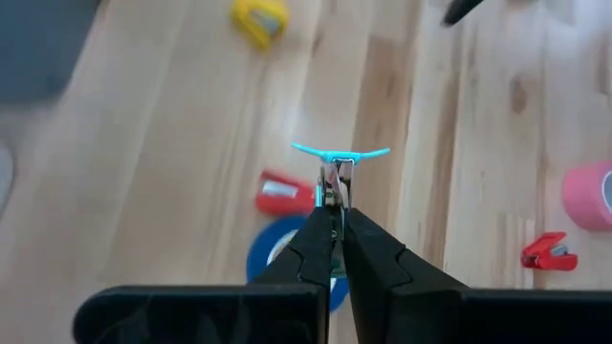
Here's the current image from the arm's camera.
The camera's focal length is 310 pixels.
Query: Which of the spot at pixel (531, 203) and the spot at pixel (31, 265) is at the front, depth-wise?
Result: the spot at pixel (31, 265)
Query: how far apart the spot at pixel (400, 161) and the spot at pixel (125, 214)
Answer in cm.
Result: about 19.4 centimetres
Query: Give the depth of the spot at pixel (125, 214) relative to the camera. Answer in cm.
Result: about 18.5 centimetres
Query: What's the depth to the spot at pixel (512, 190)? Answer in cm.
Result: about 26.8 centimetres
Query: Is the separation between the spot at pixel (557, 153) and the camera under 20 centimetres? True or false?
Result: false
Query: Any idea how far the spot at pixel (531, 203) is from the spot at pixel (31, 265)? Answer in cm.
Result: about 36.6 centimetres
